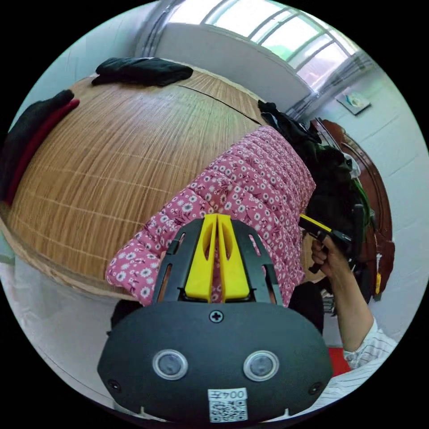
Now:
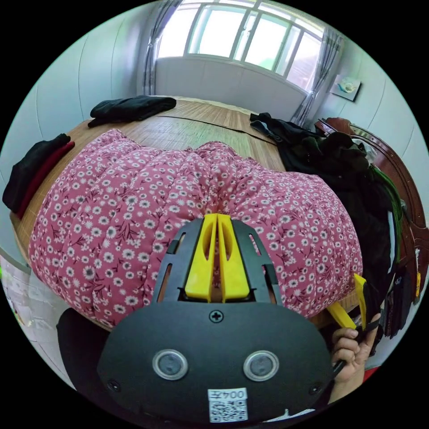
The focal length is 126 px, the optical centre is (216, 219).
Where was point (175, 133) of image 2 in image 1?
[210, 116]
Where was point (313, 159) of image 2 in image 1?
[309, 163]
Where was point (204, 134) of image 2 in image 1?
[233, 123]
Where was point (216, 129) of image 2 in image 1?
[239, 117]
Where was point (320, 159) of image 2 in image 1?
[314, 165]
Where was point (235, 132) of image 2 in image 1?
[253, 124]
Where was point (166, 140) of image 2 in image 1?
[205, 123]
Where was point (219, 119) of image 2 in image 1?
[237, 104]
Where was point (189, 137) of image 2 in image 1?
[223, 124]
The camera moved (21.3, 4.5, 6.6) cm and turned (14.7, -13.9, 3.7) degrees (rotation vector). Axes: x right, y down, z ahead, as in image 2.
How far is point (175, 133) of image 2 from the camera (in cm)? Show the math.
Match in image 1: (210, 116)
Lens distortion: too large to triangulate
Depth by eye ≈ 40.2 cm
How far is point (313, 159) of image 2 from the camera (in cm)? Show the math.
Match in image 1: (309, 163)
Lens distortion: too large to triangulate
Depth by eye ≈ 43.7 cm
